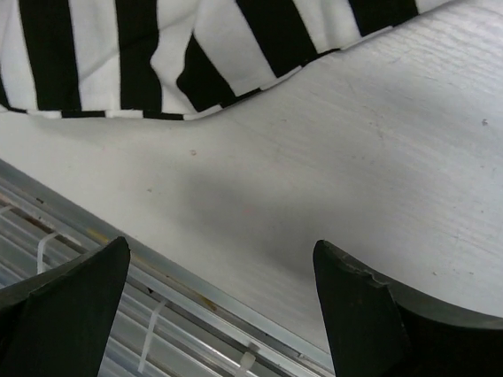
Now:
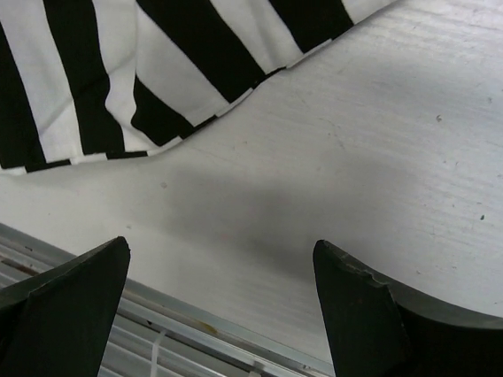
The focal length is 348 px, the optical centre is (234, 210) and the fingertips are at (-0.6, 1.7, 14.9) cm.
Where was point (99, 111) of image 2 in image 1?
[143, 67]
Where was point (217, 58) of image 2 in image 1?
[274, 29]
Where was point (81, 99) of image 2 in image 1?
[128, 52]
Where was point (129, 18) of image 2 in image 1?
out of view
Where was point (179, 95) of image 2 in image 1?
[229, 61]
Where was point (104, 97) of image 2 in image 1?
[151, 54]
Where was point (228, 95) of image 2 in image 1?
[277, 69]
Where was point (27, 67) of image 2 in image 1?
[80, 10]
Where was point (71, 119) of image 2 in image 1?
[113, 70]
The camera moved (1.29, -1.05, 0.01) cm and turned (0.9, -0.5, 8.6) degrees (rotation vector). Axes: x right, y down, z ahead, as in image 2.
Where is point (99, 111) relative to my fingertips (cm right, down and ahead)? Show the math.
In image 1: (143, 67)
Lens distortion: small
Without the rotation = (143, 67) rotated by (-0.9, 0.5, -8.6) degrees = (127, 88)
Parallax in x = 127 - 99 = 28 px
Pixels from centre = 127 - 234 = -107 px
Depth = (focal length * move right - pixels from centre * move ahead) / parallax = (348 * 1.29 - (-107) * 0.01) / 28 = (448.92 - (-1.07)) / 28 = 449.99 / 28 = 16.1 cm
Right of the camera = (x - centre x) * depth / focal length = (99 - 234) * 16.1 / 348 = -6.2 cm
Down from the camera = (y - centre y) * depth / focal length = (111 - 210) * 16.1 / 348 = -4.6 cm
From the fingertips = (right, down, depth) - fingertips = (-6.2, -4.6, 16.1) - (-0.6, 1.7, 14.9) = (-5.6, -6.3, 1.2) cm
Between the fingers? no
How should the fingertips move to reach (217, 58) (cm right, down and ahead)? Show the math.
In image 1: (274, 29)
Lens distortion: small
Without the rotation = (274, 29) rotated by (-0.9, 0.5, -8.6) degrees = (250, 32)
Parallax in x = 250 - 217 = 33 px
Pixels from centre = 250 - 234 = 16 px
Depth = (focal length * move right - pixels from centre * move ahead) / parallax = (348 * 1.29 - 16 * 0.01) / 33 = (448.92 - 0.16) / 33 = 448.76 / 33 = 13.6 cm
Right of the camera = (x - centre x) * depth / focal length = (217 - 234) * 13.6 / 348 = -0.7 cm
Down from the camera = (y - centre y) * depth / focal length = (58 - 210) * 13.6 / 348 = -5.9 cm
From the fingertips = (right, down, depth) - fingertips = (-0.7, -5.9, 13.6) - (-0.6, 1.7, 14.9) = (-0.1, -7.6, -1.3) cm
Between the fingers? no
